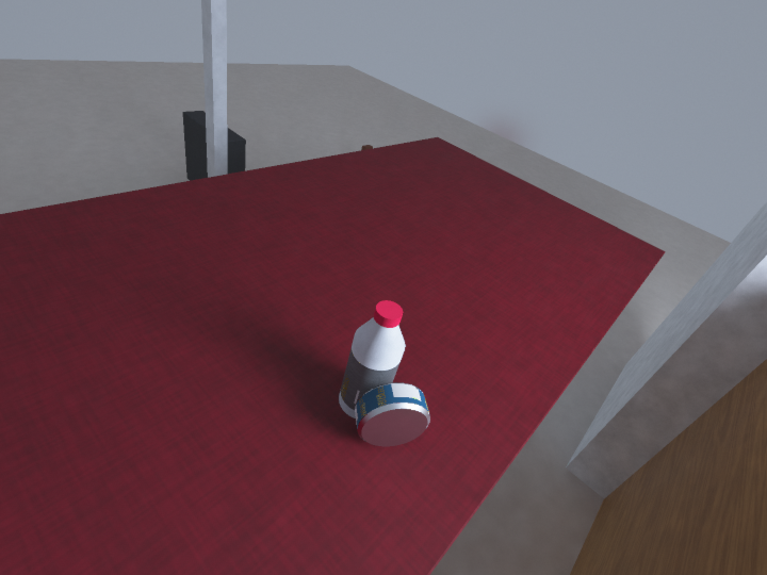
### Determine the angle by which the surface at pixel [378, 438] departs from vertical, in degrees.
0 degrees

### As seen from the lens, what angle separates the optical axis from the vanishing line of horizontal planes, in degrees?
37 degrees

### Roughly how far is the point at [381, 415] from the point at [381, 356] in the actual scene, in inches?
2.6 inches

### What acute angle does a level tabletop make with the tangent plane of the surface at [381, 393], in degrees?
29 degrees

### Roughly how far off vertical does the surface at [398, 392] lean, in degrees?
87 degrees

